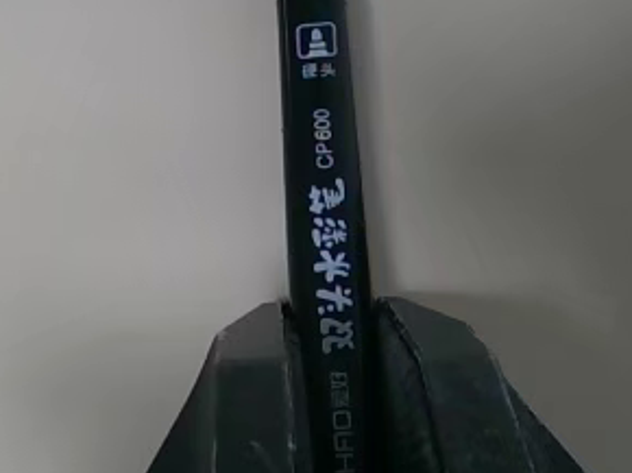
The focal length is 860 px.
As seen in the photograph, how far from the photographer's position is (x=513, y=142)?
0.111m

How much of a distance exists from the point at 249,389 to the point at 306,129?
3.8 centimetres

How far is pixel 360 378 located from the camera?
9.1 centimetres

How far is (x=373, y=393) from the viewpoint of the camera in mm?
90

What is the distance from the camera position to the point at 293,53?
104 mm

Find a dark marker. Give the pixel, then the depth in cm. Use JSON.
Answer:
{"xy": [321, 201], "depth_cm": 9.8}

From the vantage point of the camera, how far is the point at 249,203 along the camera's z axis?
11.2cm

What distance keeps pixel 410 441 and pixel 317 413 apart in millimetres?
19

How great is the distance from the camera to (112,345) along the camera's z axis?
10.7 cm

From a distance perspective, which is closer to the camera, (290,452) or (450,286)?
(290,452)

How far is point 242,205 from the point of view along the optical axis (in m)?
0.112

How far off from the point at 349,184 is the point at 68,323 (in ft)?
0.130

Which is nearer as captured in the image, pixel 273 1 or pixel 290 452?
pixel 290 452

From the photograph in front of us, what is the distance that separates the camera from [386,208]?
0.364ft

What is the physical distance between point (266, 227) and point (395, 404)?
39 mm

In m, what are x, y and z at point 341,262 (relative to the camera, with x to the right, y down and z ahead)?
(0.003, 0.003, 0.096)

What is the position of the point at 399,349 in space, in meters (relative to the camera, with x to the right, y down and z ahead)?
(0.008, 0.011, 0.082)
